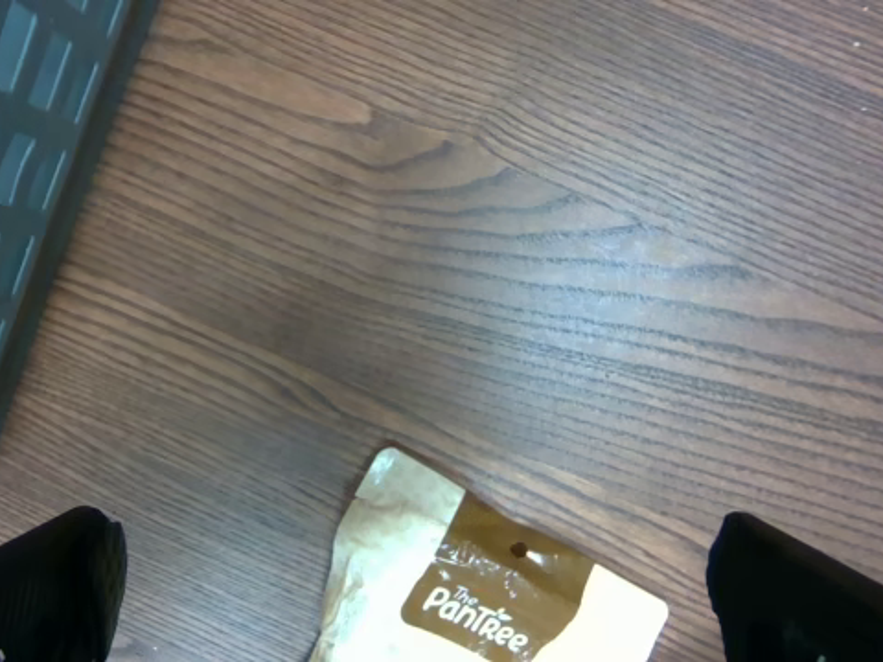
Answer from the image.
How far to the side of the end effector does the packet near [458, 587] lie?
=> 2.5 cm to the right, approximately.
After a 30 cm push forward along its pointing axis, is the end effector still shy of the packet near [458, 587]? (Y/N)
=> N.
